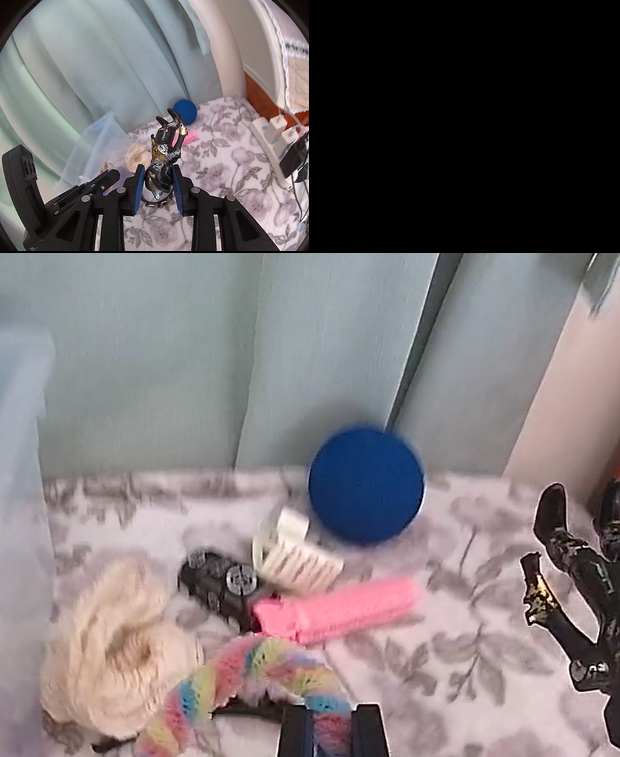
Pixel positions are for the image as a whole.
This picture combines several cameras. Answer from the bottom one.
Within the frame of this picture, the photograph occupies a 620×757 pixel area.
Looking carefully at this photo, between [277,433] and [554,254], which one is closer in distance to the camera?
[554,254]

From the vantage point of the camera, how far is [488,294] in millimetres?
341

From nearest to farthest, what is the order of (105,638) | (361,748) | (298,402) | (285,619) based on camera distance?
(361,748), (105,638), (285,619), (298,402)

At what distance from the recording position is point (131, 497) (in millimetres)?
414

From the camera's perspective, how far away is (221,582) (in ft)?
1.083

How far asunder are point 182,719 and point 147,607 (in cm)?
17.1

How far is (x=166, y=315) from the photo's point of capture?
1.107 feet

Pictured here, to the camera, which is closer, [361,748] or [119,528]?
[361,748]

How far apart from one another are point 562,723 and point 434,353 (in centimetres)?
25.6

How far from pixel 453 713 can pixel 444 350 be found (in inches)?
9.31

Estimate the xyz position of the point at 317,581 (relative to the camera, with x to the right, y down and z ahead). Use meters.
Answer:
(0.005, 0.047, 0.351)

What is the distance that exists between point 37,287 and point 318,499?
22.9 centimetres

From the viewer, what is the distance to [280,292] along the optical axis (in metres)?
0.323

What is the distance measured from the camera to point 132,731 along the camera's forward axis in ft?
0.832

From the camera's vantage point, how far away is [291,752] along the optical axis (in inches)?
3.78

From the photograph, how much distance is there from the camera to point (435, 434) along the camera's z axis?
0.435 m

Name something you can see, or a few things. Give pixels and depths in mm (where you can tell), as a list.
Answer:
- pink hair roller (341, 606): 328 mm
- pastel rainbow hair tie (189, 707)
- black toy car (221, 578): 331 mm
- blue ball (368, 488): 375 mm
- cream scrunchie (114, 653): 261 mm

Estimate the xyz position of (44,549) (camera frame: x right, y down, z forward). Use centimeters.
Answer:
(-16.0, 2.4, 31.5)
